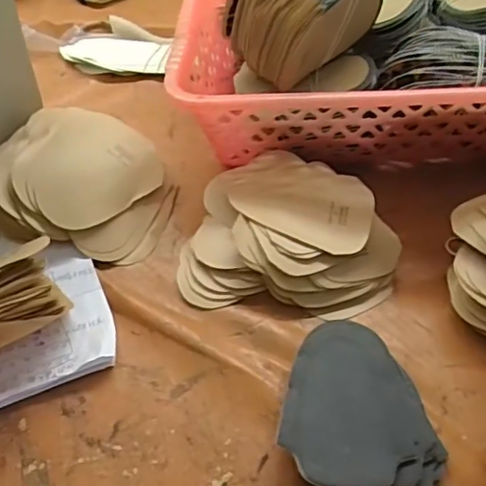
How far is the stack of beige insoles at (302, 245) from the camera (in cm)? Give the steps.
Edges: (180, 250), (401, 250)
Physical span ~ 21.4 cm
Apparent span = 401 - 180 = 221 px
Focal length ~ 570 px
Distance from the camera = focal length * physical span / apparent span = 570 * 21.4 / 221 = 55.2 cm
